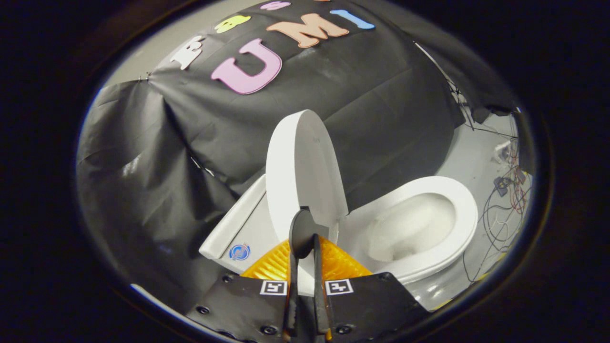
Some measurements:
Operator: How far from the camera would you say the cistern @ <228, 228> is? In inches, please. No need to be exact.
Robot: 11
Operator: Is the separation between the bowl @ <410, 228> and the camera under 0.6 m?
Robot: yes
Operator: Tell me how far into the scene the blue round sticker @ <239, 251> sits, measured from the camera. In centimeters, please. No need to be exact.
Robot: 26
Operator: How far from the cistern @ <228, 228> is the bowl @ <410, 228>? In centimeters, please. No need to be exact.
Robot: 52
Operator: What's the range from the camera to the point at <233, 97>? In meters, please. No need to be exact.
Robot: 0.54
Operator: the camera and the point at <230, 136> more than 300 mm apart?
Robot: yes
